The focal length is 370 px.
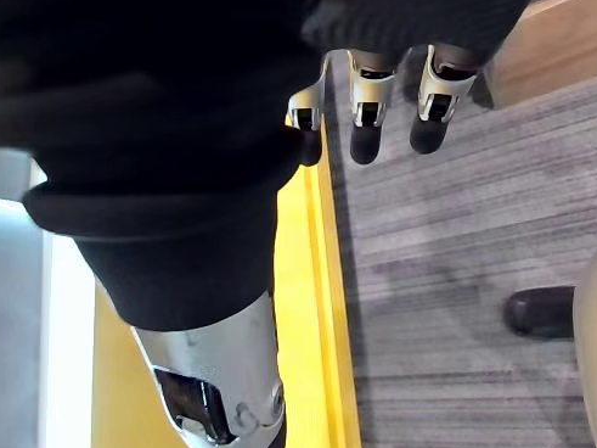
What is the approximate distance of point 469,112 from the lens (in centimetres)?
62.1

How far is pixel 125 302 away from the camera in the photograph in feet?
0.193

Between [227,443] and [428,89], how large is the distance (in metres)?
0.148

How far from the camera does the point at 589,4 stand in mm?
432

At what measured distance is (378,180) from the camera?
674mm

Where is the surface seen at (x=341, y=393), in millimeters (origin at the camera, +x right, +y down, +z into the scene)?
(51, 201, 428)

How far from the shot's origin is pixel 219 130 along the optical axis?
1.96 inches

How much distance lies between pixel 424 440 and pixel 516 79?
554mm

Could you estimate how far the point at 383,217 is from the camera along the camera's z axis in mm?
655

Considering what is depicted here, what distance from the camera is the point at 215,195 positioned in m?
0.050

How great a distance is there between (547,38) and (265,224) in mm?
577

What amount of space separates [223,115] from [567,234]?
0.616m

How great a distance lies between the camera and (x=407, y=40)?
72mm

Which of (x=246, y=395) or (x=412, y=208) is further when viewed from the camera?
(x=412, y=208)

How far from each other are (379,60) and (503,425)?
0.572 m

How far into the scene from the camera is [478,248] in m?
0.570

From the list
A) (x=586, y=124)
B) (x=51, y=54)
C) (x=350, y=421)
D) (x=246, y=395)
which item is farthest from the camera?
(x=586, y=124)

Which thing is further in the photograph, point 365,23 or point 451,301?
point 451,301

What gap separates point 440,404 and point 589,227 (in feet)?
1.099

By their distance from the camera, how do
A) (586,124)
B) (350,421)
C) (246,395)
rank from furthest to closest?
(586,124) > (350,421) > (246,395)

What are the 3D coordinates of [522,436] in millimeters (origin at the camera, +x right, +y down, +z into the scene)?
(313, 296, 494)

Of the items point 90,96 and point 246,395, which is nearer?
point 90,96

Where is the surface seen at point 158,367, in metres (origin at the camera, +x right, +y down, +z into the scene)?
(-0.024, 0.025, 0.064)
